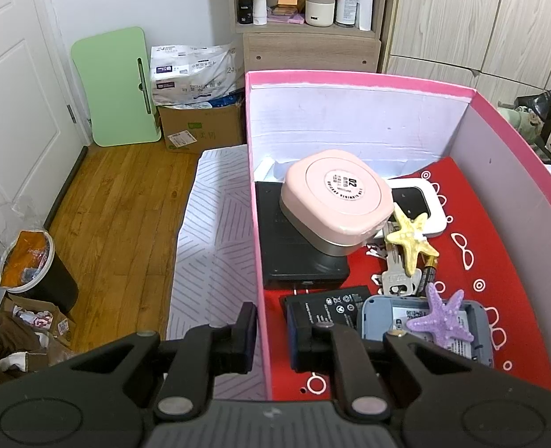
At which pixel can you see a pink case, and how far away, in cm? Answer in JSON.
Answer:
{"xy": [336, 201], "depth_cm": 22.0}

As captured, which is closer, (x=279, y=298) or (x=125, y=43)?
(x=279, y=298)

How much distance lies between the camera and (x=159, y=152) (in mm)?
1483

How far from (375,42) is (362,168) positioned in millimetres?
945

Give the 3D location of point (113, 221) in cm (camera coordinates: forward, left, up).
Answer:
(122.3, 64.4, 1.6)

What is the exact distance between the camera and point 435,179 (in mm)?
277

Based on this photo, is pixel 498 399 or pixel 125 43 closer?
pixel 498 399

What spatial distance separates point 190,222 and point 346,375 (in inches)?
8.55

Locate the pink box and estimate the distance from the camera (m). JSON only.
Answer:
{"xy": [358, 79], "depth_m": 0.244}

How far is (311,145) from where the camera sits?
0.285 metres

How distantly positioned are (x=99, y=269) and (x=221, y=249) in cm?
104.2

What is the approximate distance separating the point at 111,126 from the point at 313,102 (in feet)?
5.032

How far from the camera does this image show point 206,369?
0.235ft

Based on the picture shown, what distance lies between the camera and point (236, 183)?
0.936ft

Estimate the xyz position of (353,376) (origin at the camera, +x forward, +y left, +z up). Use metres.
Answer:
(0.067, -0.017, -0.034)

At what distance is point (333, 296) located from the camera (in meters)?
0.214

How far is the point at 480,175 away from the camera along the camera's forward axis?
25.1 centimetres

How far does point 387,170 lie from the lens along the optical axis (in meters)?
0.307

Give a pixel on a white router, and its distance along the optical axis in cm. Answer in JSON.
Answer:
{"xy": [420, 199], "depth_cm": 26.1}

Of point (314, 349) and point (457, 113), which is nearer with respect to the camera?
point (314, 349)
